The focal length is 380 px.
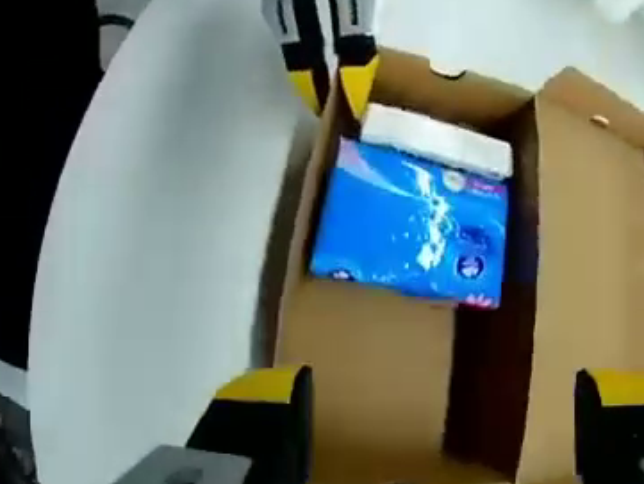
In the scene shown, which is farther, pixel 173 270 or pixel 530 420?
pixel 173 270

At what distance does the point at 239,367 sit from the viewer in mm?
286

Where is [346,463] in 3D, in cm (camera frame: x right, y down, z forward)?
(0.7, 15.5, 23.4)

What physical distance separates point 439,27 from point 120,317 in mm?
446

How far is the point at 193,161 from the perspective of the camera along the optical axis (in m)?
0.321

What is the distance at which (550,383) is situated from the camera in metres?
0.202

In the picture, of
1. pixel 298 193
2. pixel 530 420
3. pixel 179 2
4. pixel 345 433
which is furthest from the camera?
pixel 179 2

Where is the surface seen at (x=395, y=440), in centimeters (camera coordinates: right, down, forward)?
(4.9, 16.2, 27.4)

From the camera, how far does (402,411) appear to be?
0.280 metres

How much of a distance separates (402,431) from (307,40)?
12.01 inches

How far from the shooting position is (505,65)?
36.6 cm

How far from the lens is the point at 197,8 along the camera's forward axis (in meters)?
0.361

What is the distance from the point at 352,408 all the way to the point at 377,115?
0.738ft

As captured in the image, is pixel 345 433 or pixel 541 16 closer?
pixel 345 433

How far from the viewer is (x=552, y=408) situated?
0.198 meters

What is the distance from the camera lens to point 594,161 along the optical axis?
0.242m

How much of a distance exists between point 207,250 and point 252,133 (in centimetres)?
11.1

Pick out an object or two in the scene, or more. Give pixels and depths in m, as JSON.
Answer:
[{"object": "blue soft tissue pack", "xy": [411, 225], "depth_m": 0.251}, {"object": "brown cardboard shoe box", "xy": [375, 384], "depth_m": 0.284}]
